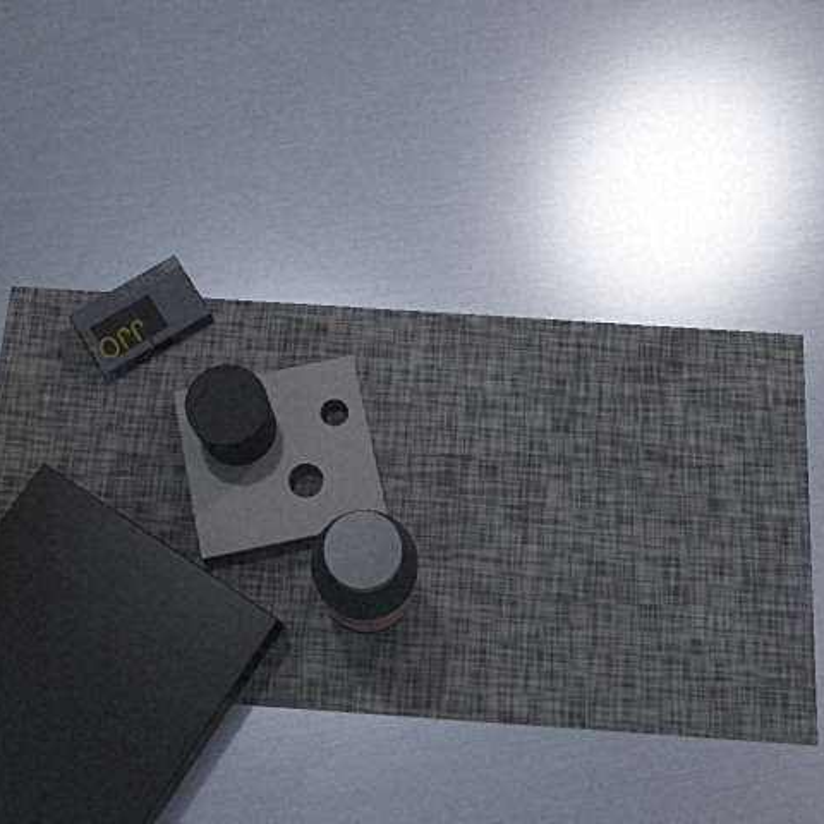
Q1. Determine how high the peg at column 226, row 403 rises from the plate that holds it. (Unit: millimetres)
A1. 45 millimeters

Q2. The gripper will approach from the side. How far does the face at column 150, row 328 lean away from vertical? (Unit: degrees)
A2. 90°

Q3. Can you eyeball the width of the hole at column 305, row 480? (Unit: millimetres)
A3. 17 millimeters

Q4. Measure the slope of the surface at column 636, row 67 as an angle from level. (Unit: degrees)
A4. 0°

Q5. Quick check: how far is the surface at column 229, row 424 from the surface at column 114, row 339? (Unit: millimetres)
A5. 100 millimeters

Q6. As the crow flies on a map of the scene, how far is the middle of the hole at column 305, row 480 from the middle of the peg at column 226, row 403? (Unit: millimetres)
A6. 43 millimeters

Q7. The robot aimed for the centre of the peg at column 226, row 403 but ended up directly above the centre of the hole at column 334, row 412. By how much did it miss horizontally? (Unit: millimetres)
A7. 48 millimeters

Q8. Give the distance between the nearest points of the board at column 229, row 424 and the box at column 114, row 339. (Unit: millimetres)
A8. 27 millimeters

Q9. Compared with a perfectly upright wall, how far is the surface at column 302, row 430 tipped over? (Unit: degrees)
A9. 90°

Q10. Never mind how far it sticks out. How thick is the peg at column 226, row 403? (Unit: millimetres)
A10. 38 millimeters

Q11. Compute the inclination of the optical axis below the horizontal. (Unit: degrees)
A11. 74°

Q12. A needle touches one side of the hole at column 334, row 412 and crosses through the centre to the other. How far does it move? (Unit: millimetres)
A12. 14 millimeters

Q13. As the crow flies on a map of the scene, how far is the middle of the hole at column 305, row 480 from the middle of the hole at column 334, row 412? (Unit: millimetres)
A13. 37 millimeters

